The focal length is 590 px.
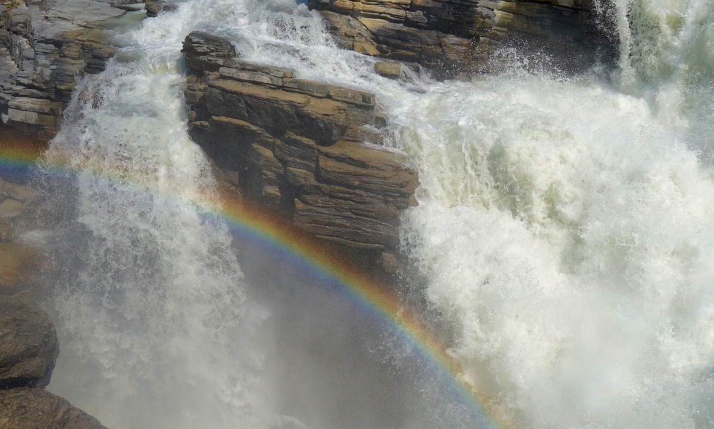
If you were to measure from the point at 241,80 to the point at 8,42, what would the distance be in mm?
8990

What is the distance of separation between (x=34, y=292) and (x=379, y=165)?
8.25 m

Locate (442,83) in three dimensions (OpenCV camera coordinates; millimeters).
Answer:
(2167, -3295, 14737)

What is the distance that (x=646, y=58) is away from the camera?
1305 cm

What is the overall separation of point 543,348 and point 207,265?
6978 millimetres

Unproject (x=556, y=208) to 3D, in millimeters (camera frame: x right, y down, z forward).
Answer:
(3653, -120, 10768)

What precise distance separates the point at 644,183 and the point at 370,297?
5.45 m

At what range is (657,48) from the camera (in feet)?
42.1

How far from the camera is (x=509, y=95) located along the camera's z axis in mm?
13548

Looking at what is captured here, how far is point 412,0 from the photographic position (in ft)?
51.0

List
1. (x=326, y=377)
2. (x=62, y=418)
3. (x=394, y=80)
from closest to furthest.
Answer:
(x=62, y=418)
(x=326, y=377)
(x=394, y=80)

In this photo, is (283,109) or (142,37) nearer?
(283,109)

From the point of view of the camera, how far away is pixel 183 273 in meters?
12.7

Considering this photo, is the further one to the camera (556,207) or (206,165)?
(206,165)

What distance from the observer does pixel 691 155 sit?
35.2ft

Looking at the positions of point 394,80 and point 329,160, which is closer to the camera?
point 329,160

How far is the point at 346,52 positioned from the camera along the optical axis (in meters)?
15.5

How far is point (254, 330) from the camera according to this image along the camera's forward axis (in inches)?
488

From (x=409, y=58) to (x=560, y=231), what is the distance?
685 cm

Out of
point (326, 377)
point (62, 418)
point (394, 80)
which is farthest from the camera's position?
point (394, 80)

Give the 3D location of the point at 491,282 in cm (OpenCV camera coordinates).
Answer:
(236, 117, 1041)

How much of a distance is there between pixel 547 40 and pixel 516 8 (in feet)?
3.68

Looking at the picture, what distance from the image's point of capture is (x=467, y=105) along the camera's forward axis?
1310cm
